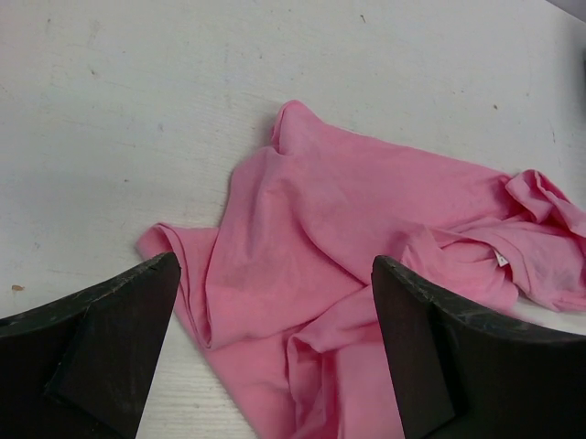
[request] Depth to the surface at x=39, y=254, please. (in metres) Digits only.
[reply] 0.244
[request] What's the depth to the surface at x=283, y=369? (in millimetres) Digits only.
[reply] 289
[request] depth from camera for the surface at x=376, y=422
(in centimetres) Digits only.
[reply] 28.0
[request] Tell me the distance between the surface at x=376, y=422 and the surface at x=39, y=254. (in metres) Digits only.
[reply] 0.278
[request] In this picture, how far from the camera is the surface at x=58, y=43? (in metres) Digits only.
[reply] 0.272
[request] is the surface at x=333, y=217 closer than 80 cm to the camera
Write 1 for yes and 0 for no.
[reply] 1
